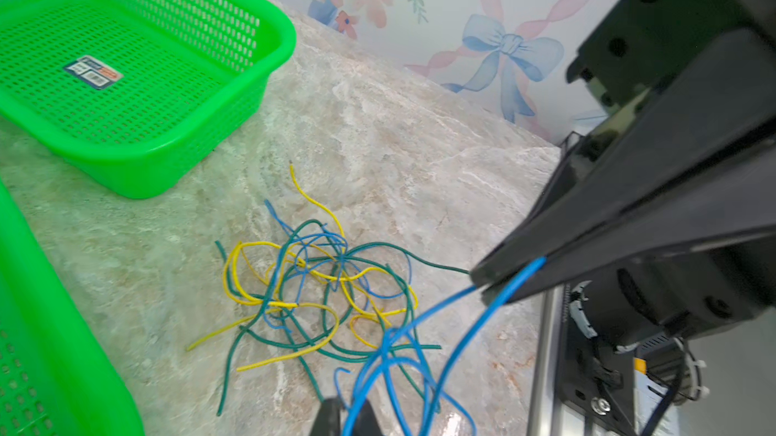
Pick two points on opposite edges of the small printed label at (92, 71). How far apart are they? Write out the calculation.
Real size ≈ 5.3 cm
Opposite edges: (73, 61), (113, 83)
Size in pixels = sqrt((113 - 73)^2 + (83 - 61)^2) = 46 px
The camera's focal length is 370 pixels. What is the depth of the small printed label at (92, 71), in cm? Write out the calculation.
Distance = focal length * real size / size in pixels = 370 * 5.3 / 46 = 42.6 cm
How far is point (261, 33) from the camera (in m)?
0.422
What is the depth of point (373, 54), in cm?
57.1
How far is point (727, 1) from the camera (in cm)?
9.7
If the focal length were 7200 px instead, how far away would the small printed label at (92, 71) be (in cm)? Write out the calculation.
Distance = focal length * real size / size in pixels = 7200 * 5.3 / 46 = 829.6 cm
